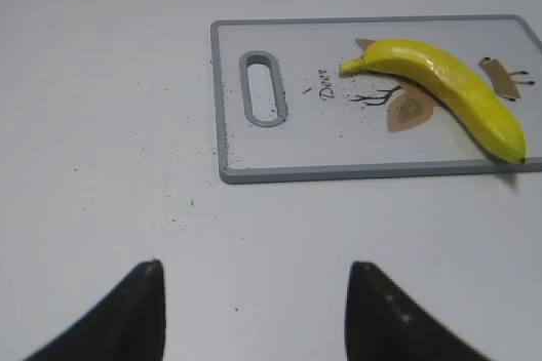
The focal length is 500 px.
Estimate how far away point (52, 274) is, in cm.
36.3
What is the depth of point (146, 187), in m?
0.42
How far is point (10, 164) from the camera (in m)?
0.43
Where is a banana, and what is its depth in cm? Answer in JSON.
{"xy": [419, 62], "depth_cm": 49.1}
